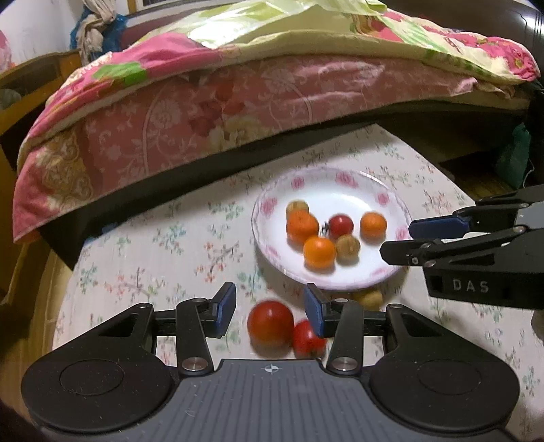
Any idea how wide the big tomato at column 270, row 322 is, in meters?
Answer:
It's about 0.040 m across.
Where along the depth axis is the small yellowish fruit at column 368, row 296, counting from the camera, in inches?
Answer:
It's about 8.7 in away.
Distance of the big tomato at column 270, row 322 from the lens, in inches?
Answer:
Approximately 7.8 in.
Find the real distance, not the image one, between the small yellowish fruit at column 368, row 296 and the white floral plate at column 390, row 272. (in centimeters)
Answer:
That's roughly 3.1 cm.
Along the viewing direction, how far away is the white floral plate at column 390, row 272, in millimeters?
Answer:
Roughly 219 mm from the viewpoint.
